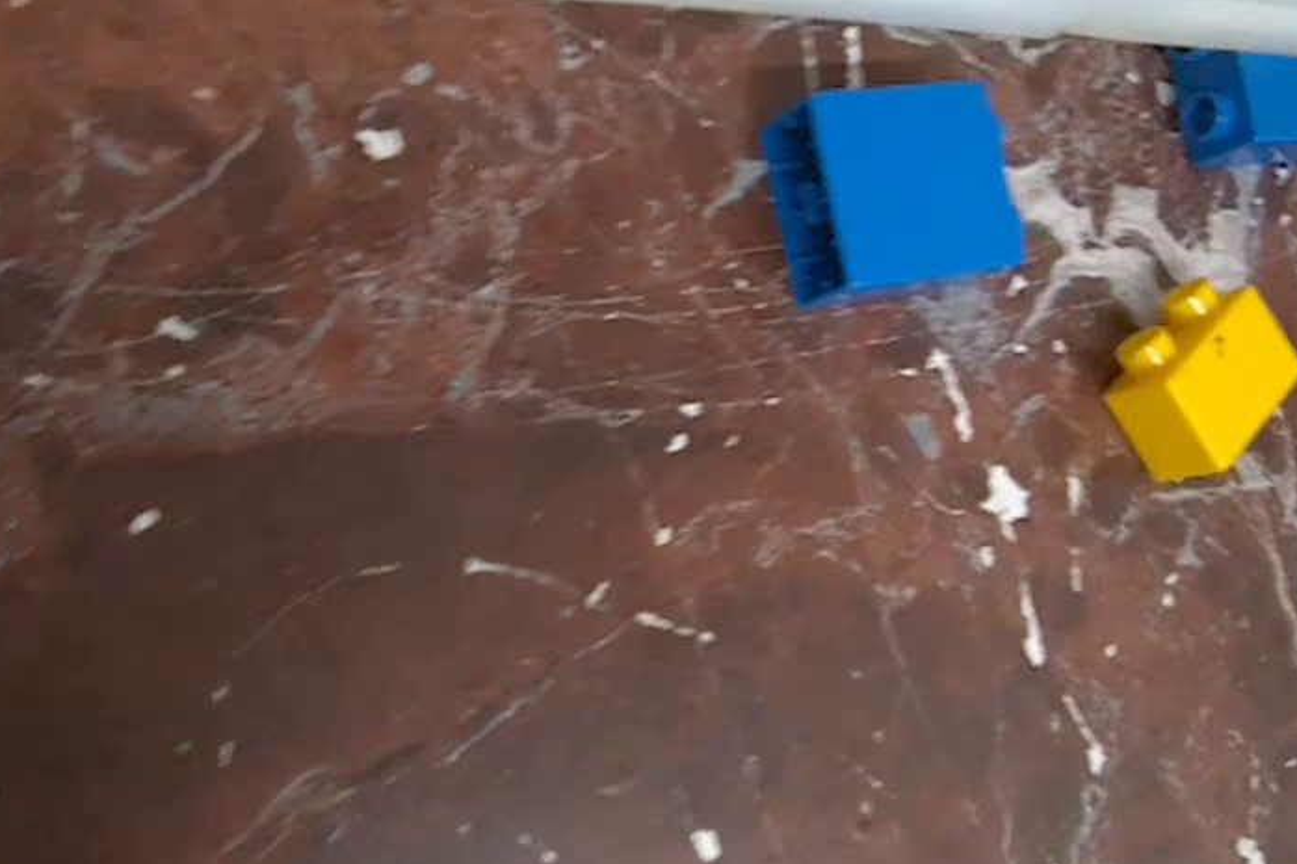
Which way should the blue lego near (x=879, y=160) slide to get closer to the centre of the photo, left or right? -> Left
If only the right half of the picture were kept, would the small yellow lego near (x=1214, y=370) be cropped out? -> No
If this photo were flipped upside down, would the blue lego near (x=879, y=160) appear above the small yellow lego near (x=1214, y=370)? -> No
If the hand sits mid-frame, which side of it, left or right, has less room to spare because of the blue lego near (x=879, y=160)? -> Right
